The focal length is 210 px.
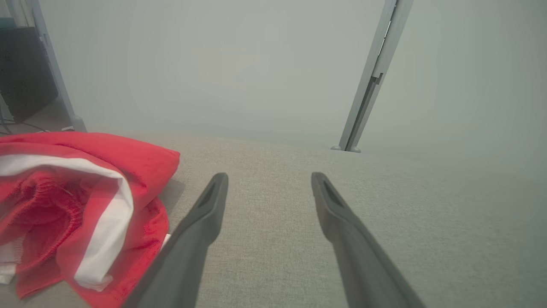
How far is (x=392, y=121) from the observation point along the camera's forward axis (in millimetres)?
714

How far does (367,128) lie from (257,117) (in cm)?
38.9

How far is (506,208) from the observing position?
0.349 metres

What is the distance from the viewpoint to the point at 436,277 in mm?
222

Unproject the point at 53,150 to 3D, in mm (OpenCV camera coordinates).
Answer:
(-179, -11, 163)

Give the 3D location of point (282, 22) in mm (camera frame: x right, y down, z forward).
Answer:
(25, -385, 565)

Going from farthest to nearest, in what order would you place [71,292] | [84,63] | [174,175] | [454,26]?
[84,63] > [454,26] > [174,175] > [71,292]

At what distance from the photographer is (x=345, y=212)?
7.8 cm

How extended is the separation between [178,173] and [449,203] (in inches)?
17.26

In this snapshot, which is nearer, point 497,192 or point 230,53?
point 497,192

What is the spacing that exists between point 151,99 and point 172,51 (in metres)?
0.175

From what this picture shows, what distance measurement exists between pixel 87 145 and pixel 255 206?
18.9 centimetres

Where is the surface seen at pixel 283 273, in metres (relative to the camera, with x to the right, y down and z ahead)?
(0.011, 0.110, 0.209)

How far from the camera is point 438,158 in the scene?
779 mm

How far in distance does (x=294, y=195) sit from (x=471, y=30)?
2.366ft

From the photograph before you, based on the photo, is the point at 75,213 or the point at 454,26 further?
the point at 454,26

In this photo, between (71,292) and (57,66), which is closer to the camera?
(71,292)

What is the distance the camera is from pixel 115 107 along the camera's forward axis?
27.39 inches

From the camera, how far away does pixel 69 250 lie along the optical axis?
16.0cm

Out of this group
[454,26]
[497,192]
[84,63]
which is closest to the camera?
[497,192]

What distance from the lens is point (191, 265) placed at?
64 mm

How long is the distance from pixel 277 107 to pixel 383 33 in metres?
0.365

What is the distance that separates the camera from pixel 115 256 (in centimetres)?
17.0
